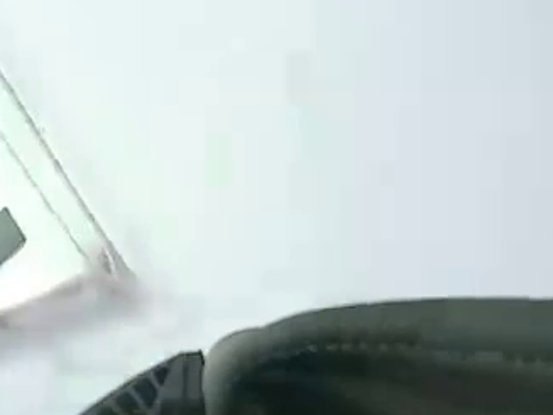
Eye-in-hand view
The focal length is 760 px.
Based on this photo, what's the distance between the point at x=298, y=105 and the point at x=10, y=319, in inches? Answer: 13.8 in.
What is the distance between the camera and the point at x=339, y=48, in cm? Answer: 54.9 cm.
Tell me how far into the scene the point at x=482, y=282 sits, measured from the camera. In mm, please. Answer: 591 mm.
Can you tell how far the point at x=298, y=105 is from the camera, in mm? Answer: 569 mm.
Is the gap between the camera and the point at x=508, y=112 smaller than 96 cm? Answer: Yep.
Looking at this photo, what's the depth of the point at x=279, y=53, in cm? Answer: 55.8 cm.
